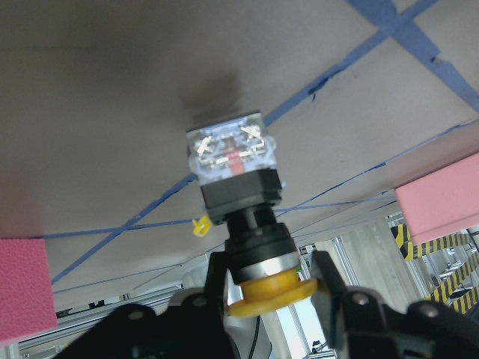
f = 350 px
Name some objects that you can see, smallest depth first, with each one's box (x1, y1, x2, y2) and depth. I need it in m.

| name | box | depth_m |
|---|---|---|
| small yellow plastic part | [228, 269, 317, 317] | 0.136 |
| small yellow plastic part | [192, 215, 213, 237] | 0.203 |
| pink block | [0, 239, 57, 348] | 0.210 |
| pink block | [396, 153, 479, 245] | 0.561 |

